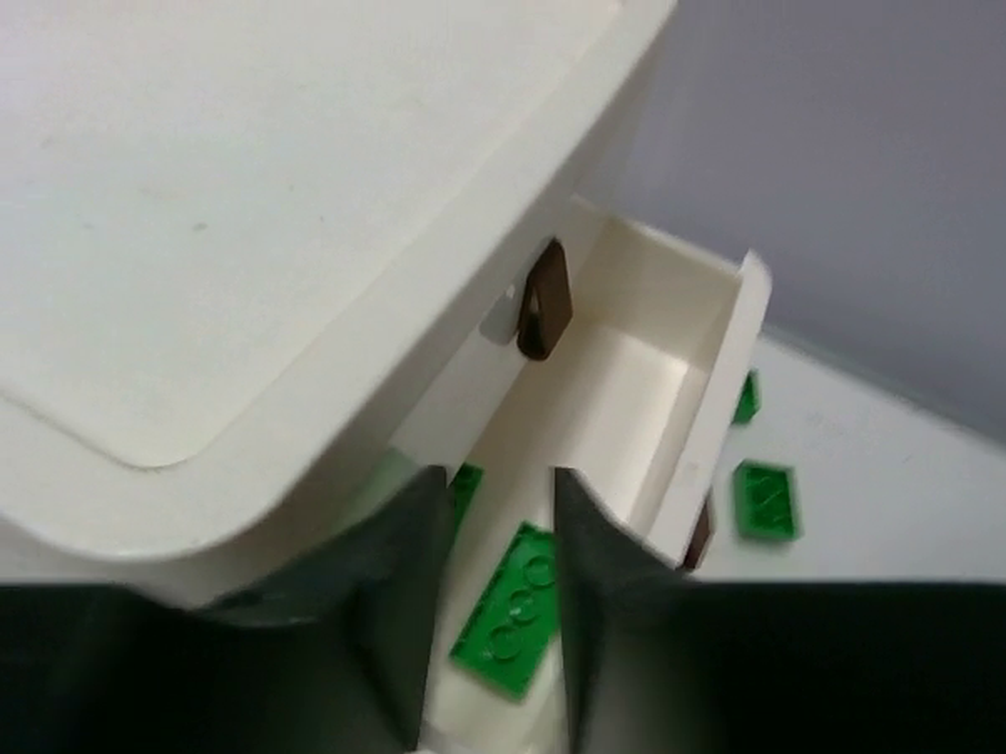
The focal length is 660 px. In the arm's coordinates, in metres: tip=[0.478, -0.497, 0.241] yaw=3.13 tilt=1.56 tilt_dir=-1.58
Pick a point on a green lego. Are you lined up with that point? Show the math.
Green lego: pixel (523, 612)
Where the gripper would land if it went straight down: (458, 655)
Error right in the picture ~ 0.024 m
Error up in the picture ~ 0.017 m
Picture right, in the arm's axes = (cos(yaw), sin(yaw)) = (cos(3.13), sin(3.13)) = (-1.000, 0.012)
Picture up, in the arm's axes = (-sin(yaw), cos(yaw)) = (-0.012, -1.000)
Move = error right * picture right + error up * picture up = 0.024 * (-1.000, 0.012) + 0.017 * (-0.012, -1.000) = (-0.024, -0.017) m
New position = tip + move = (0.478, -0.497) + (-0.024, -0.017) = (0.454, -0.514) m
Length of the move = sqrt((-0.024)**2 + (-0.017)**2) = 0.029 m
Lined up (within 0.02 m)? 0.029 >= 0.02, so no
